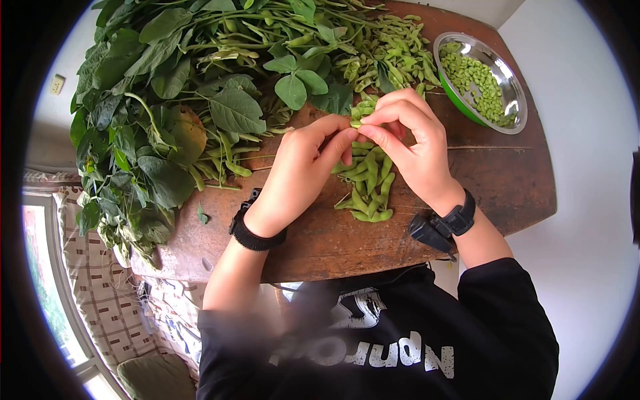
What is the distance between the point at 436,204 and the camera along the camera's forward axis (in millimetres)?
221

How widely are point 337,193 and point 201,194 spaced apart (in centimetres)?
23.0

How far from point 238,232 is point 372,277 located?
0.290 metres

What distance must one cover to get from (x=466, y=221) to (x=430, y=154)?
4.13 inches

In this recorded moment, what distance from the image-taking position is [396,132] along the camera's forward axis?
8.21 inches

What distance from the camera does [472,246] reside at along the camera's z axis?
233 mm

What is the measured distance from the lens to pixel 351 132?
7.87 inches

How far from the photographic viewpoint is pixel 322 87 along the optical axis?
0.243 m

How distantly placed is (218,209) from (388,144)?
0.895ft

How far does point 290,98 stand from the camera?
0.822 ft

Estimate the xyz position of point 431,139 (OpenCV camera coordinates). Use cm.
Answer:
(8.9, -5.4, 16.7)

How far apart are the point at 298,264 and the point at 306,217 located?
0.071 m

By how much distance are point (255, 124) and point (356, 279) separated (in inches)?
13.39

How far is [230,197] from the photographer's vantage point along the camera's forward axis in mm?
295

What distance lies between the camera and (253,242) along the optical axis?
0.193 metres

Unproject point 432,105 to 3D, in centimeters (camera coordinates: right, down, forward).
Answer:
(17.1, -16.3, 29.9)

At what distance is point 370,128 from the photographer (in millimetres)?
193

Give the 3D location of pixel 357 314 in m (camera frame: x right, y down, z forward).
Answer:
(0.036, 0.177, 0.276)

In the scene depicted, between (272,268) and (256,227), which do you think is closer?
(256,227)
